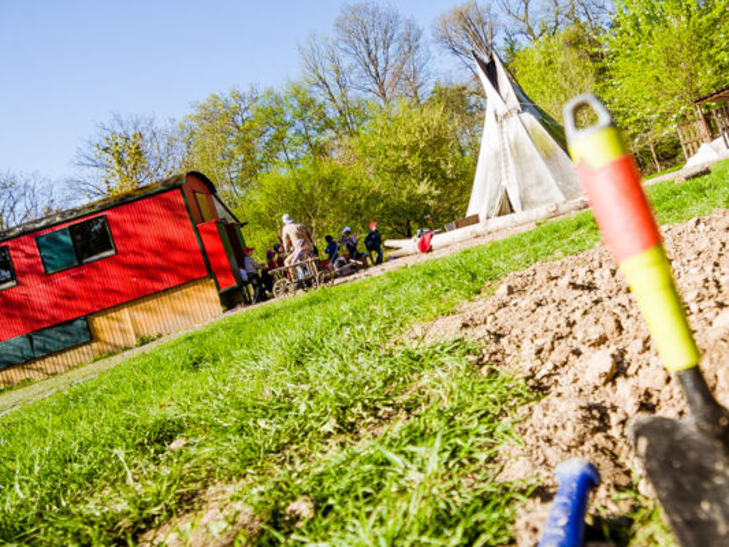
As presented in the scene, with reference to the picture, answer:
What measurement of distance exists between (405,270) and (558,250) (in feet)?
13.5

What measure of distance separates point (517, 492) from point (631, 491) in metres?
0.34

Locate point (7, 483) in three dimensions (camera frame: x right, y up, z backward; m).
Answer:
(-1.91, -1.10, -3.30)

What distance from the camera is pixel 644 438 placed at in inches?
46.2

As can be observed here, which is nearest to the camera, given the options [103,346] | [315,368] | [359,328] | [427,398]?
[427,398]

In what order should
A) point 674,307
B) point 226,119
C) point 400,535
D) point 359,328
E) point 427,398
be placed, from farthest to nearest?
1. point 226,119
2. point 359,328
3. point 427,398
4. point 400,535
5. point 674,307

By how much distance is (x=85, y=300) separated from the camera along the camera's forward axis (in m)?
16.0

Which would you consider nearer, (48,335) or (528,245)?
(528,245)

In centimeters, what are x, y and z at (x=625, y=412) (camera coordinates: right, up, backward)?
(96, -49, -186)

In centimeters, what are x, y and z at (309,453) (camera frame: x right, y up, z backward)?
(-20, -73, -235)

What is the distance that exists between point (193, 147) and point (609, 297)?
94.0 feet

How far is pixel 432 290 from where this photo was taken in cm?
452

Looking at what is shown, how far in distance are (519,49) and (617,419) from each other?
102ft

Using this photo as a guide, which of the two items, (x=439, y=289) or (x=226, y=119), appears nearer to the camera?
(x=439, y=289)

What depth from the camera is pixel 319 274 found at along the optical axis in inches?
562

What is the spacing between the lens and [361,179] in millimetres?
24094

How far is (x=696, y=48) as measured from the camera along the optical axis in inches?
709

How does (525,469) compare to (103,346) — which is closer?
(525,469)

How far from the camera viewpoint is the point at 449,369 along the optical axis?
2516 mm

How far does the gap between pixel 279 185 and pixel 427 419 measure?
20744mm

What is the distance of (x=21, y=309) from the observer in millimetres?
16147

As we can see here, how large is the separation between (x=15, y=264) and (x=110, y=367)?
324 inches

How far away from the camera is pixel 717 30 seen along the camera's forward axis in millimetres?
17989
